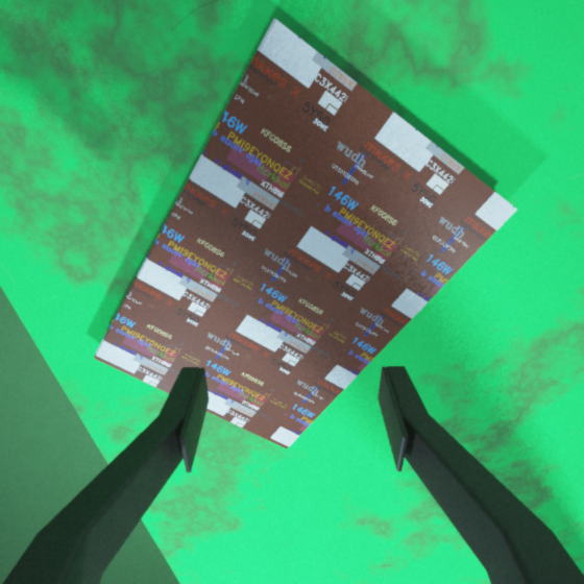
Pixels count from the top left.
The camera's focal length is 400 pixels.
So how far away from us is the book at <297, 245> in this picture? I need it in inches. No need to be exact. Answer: From where the picture was taken, the book at <297, 245> is about 8 in away.
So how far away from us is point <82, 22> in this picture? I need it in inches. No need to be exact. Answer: From where the picture was taken, point <82, 22> is about 7 in away.
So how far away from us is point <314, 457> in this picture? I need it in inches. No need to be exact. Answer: From where the picture was taken, point <314, 457> is about 12 in away.
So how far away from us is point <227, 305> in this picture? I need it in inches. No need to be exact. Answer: From where the picture was taken, point <227, 305> is about 9 in away.
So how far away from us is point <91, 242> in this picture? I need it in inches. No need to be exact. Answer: From where the picture was taken, point <91, 242> is about 9 in away.
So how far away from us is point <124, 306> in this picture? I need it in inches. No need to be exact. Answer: From where the picture was taken, point <124, 306> is about 9 in away.
